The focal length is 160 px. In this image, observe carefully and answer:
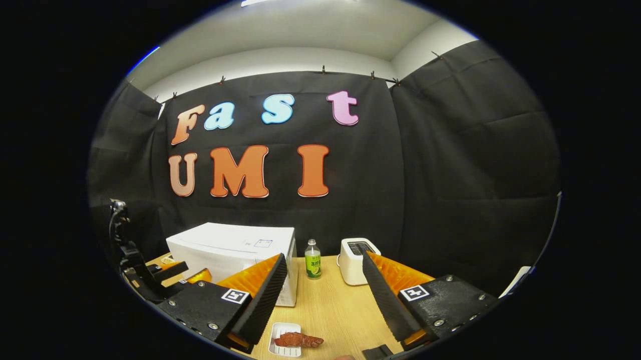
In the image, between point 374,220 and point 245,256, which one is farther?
point 374,220

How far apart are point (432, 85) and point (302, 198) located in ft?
3.684

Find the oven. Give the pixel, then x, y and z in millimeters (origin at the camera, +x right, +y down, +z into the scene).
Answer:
(235, 247), at (-240, 202, 364)

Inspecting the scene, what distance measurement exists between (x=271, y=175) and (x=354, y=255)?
58.5 cm

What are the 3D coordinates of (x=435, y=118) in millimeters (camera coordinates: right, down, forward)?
(651, -425, 673)

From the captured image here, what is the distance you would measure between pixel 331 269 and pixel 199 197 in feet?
2.736

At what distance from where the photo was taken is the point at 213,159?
29.70 inches

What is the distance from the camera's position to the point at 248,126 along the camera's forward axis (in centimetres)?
79.2

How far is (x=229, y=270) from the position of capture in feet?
1.050

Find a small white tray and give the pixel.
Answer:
[278,331]

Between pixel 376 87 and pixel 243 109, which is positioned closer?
pixel 243 109

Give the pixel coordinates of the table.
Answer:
(332, 305)

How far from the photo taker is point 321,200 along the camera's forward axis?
0.826 metres

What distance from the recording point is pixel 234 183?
772mm

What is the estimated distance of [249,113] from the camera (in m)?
0.796

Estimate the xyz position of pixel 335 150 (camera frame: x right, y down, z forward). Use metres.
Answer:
(0.074, -0.203, 0.849)

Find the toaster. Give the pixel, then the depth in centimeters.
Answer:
[356,254], 49.8 centimeters

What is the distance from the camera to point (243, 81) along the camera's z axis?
2.577 feet

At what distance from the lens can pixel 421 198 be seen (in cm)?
78.2

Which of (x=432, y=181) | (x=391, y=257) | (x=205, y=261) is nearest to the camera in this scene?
(x=205, y=261)

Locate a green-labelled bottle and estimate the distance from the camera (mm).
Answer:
[313, 259], 542 mm

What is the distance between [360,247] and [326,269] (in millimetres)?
221
